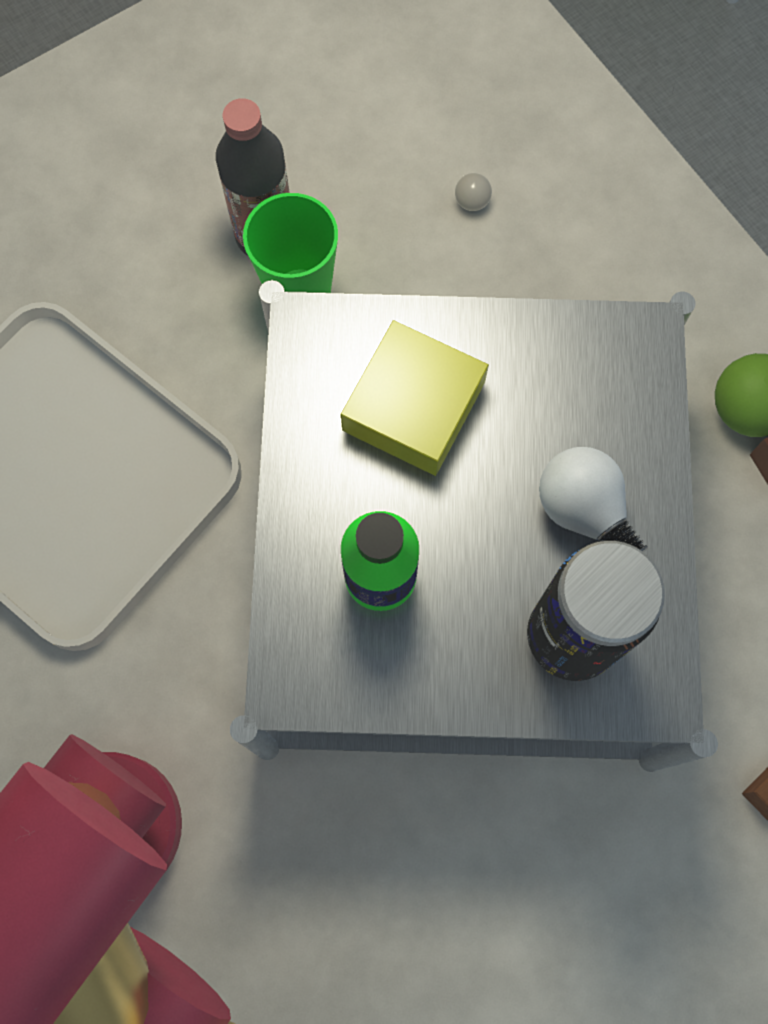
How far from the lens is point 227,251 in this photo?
1070mm

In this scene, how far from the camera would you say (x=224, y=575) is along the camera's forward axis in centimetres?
98.3

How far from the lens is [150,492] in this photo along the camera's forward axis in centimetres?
100.1

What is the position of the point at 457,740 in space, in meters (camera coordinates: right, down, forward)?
(0.060, 0.188, 0.935)

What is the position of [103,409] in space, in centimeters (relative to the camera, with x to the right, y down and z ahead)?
(-25.2, -9.2, 102.3)

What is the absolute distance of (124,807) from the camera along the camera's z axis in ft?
2.586

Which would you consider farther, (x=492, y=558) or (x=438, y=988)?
(x=438, y=988)

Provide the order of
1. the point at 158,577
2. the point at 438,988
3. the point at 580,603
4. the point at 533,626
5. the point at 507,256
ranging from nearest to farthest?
1. the point at 580,603
2. the point at 533,626
3. the point at 438,988
4. the point at 158,577
5. the point at 507,256

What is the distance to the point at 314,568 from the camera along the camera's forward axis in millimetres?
814

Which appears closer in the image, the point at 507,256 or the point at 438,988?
the point at 438,988

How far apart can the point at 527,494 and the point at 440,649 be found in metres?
0.131

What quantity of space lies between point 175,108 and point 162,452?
14.09 inches

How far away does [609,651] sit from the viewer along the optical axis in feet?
2.189

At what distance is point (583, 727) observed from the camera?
0.782 meters

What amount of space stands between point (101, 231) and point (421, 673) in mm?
557

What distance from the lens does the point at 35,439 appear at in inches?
39.96

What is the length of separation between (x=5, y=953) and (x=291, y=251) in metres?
0.689
